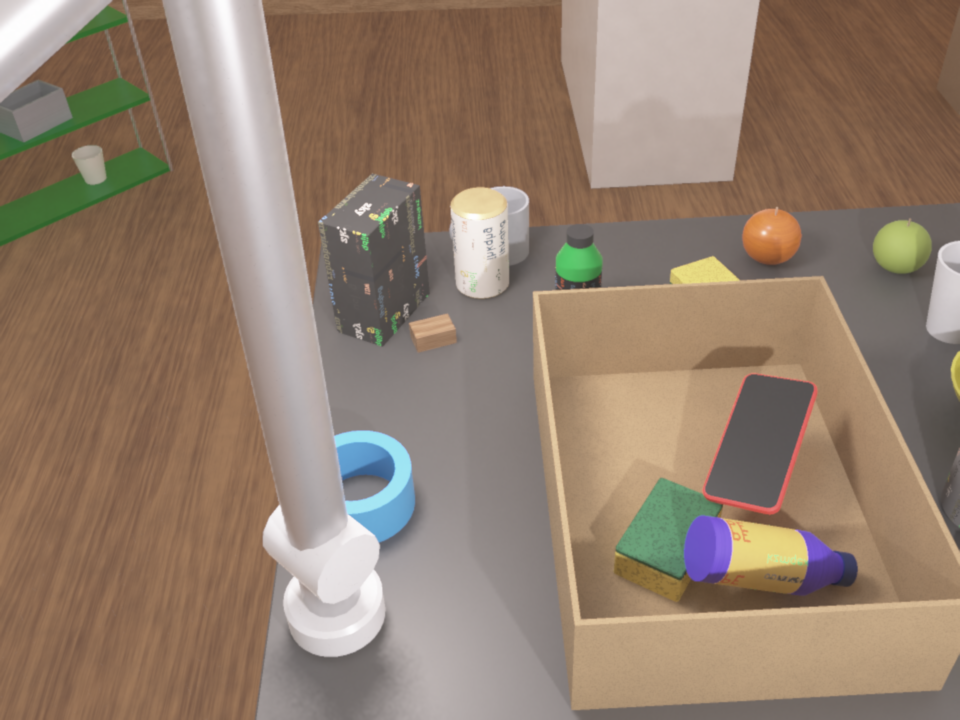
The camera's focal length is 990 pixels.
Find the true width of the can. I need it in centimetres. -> about 6 centimetres
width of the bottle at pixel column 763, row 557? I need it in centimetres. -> about 5 centimetres
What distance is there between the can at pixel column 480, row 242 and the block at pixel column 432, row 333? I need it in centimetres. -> about 12 centimetres
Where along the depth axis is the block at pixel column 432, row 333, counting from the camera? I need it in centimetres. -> about 113 centimetres
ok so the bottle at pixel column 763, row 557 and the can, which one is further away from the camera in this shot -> the can
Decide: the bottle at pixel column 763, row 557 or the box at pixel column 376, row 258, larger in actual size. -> the box
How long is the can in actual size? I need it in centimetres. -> about 13 centimetres
